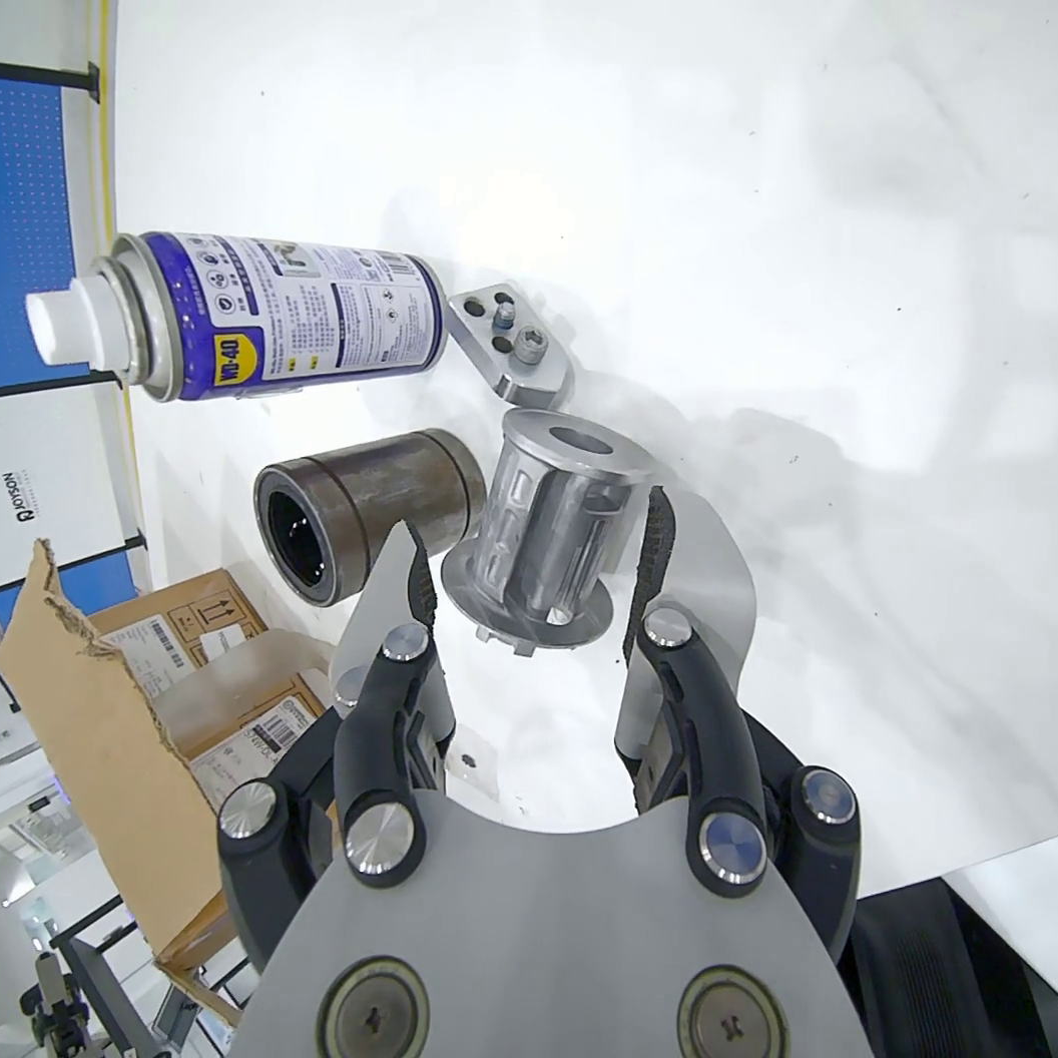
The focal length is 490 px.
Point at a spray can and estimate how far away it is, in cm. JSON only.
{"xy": [187, 318], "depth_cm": 11.4}
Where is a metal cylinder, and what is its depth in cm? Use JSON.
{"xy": [331, 508], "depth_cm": 14.9}
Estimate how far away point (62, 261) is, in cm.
205.0
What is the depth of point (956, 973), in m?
0.53
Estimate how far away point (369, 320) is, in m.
0.15
